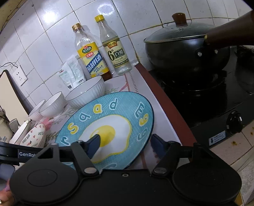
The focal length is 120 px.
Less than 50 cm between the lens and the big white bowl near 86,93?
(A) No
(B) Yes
B

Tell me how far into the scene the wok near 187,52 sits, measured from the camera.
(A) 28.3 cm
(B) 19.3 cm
B

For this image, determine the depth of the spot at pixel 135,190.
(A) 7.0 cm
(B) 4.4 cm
B

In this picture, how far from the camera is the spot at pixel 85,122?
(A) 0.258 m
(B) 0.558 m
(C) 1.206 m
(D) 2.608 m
A

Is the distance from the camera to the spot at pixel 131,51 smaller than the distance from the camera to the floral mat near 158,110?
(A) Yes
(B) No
B

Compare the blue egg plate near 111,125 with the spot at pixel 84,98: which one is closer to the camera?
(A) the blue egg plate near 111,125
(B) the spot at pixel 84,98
A

